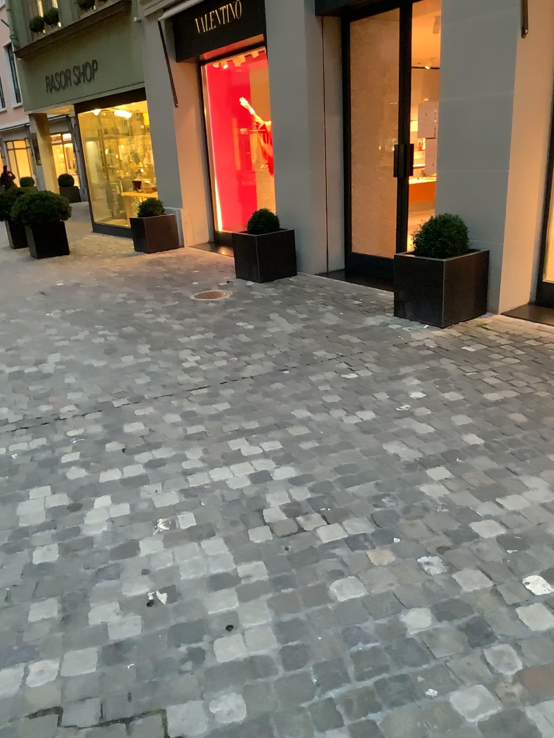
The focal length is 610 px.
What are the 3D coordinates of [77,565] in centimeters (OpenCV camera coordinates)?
(-68, 71, 212)

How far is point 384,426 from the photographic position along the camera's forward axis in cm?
302

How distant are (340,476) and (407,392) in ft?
3.26

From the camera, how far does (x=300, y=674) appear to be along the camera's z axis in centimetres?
162

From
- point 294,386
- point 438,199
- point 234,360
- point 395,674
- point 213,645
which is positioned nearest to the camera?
point 395,674

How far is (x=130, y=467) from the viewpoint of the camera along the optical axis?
2781mm

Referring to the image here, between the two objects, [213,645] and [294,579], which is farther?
[294,579]

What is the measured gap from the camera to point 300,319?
16.2ft

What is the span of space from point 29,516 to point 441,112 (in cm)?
406

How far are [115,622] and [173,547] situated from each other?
380mm

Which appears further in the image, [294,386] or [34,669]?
[294,386]

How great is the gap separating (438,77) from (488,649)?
13.9 feet

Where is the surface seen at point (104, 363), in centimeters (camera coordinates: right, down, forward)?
(-120, 2, 425)

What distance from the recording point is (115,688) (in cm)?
161

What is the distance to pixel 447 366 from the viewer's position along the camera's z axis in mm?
3766

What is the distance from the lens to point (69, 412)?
348cm

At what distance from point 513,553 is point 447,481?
19.5 inches

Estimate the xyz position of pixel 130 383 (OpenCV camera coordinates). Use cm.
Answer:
(-92, 14, 384)

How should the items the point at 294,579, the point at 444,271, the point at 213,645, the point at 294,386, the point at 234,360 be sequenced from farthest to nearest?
1. the point at 444,271
2. the point at 234,360
3. the point at 294,386
4. the point at 294,579
5. the point at 213,645

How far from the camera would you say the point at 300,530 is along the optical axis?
7.31 ft

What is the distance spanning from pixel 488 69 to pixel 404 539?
3700 mm

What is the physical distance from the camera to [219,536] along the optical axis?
223cm

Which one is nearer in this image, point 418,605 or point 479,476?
point 418,605
